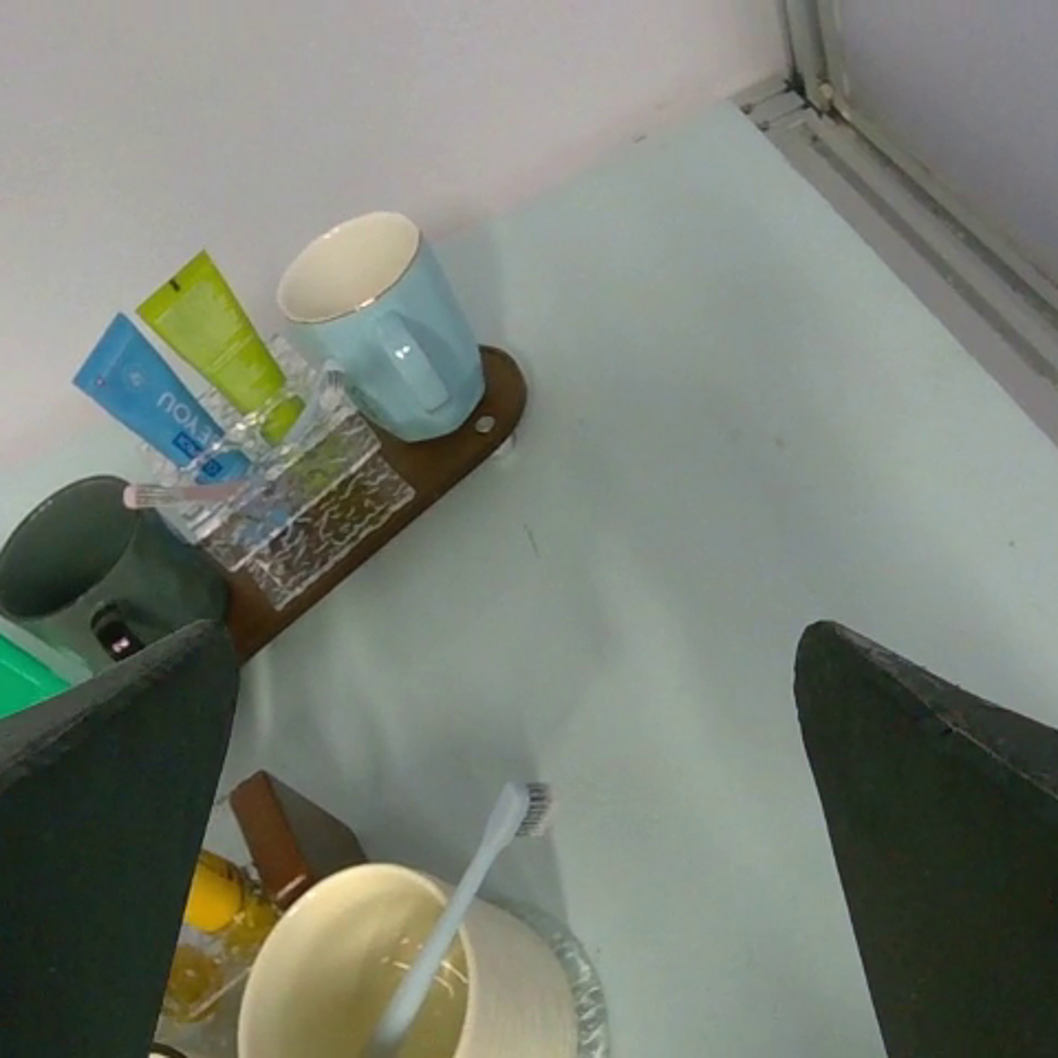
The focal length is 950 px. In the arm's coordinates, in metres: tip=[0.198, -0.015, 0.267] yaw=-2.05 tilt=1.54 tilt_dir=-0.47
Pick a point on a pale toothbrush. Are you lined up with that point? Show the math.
Pale toothbrush: at (523, 810)
Where the gripper would land, going straight down: (805, 986)
Error right in the image ≈ -0.056 m
Error up in the image ≈ 0.030 m
Image right, in the arm's axes = (cos(yaw), sin(yaw)) = (cos(-2.05), sin(-2.05)) = (-0.461, -0.887)
Image up, in the arm's axes = (-sin(yaw), cos(yaw)) = (0.887, -0.461)
Move = error right × image right + error up × image up = -0.056 × (-0.461, -0.887) + 0.030 × (0.887, -0.461) = (0.052, 0.036) m
Goal = tip + move = (0.198, -0.015) + (0.052, 0.036) = (0.250, 0.021) m
Distance to move = √(0.052² + 0.036²) = 0.063 m
Lined up (within 0.02 m)? 0.063 ≥ 0.02, so no
